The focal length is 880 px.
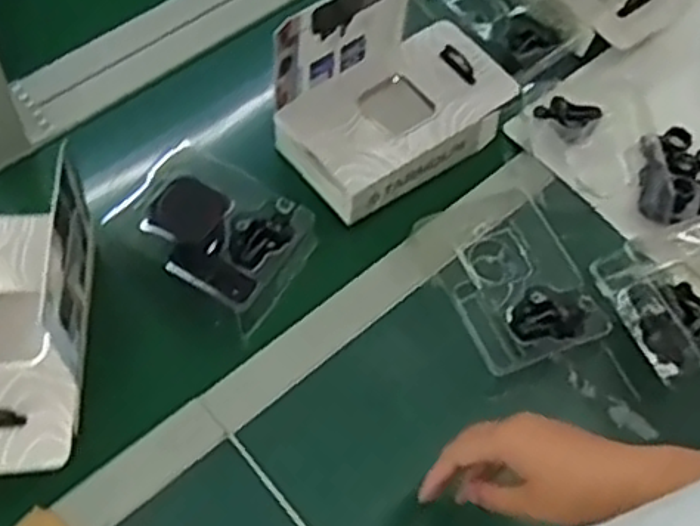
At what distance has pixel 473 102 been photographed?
33.72 inches

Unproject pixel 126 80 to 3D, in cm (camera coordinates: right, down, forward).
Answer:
(-34.6, -28.1, 132.3)

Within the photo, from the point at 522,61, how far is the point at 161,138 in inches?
25.73

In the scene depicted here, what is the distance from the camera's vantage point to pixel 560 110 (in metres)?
0.867

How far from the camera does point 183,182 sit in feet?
2.576

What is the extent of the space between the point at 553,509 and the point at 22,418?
1.271 feet

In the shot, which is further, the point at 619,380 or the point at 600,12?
the point at 600,12

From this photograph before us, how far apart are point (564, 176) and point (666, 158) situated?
95mm

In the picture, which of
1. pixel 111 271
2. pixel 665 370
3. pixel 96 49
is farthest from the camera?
pixel 96 49

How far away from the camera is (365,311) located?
801mm

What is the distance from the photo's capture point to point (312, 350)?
2.686ft

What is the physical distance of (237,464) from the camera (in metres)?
0.715

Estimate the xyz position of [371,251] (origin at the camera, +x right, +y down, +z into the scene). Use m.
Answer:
(0.019, -0.011, 0.804)

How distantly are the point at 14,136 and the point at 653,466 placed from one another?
59.7cm

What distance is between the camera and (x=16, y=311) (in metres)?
0.710

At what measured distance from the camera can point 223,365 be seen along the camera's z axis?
0.828 meters

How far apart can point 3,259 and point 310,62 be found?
0.324 meters

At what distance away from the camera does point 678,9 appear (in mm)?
943

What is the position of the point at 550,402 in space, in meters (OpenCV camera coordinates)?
(0.174, 0.120, 0.785)

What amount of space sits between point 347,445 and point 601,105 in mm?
415

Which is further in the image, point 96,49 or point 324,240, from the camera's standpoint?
point 96,49

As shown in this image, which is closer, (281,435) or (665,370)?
(665,370)

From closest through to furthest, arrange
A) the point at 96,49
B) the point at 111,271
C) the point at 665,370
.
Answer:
the point at 665,370, the point at 111,271, the point at 96,49
